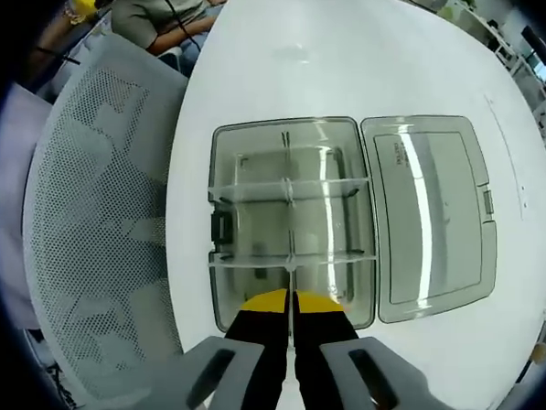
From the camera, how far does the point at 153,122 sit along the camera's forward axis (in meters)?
0.206

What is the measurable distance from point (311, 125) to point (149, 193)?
0.696 ft

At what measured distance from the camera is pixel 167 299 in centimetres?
20.6

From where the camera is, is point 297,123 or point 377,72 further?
point 377,72

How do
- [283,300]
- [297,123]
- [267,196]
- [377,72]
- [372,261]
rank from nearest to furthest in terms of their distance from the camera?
[283,300] → [372,261] → [297,123] → [267,196] → [377,72]

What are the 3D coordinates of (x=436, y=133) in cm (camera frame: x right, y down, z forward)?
(13.9, -6.2, 11.2)

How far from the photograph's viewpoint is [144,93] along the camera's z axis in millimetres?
182

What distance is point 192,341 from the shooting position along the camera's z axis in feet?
0.534

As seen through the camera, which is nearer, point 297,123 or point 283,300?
point 283,300

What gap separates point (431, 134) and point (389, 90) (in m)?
0.115

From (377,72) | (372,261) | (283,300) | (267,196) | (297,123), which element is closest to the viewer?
(283,300)

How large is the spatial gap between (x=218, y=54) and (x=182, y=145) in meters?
0.173

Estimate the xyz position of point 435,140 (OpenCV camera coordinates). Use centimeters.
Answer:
(13.6, -5.5, 11.3)

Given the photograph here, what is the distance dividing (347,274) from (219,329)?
0.117 m

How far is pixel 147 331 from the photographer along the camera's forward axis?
0.536ft

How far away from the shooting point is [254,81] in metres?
0.207

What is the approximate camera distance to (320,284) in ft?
0.518

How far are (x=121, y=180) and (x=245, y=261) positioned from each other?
184 millimetres

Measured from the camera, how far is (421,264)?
0.355 feet

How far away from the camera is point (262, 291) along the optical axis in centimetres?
16.3

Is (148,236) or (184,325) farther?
(148,236)

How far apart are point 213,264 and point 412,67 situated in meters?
0.378

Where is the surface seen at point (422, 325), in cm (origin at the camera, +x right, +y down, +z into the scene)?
(16.5, 13.6, 13.4)
